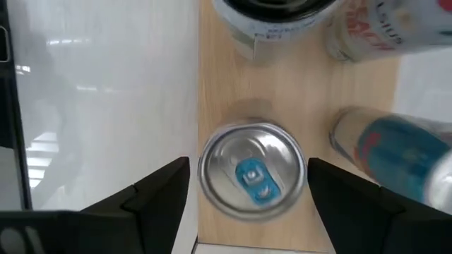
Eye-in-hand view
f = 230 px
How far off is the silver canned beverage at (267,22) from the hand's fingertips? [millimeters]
It's 63 millimeters.
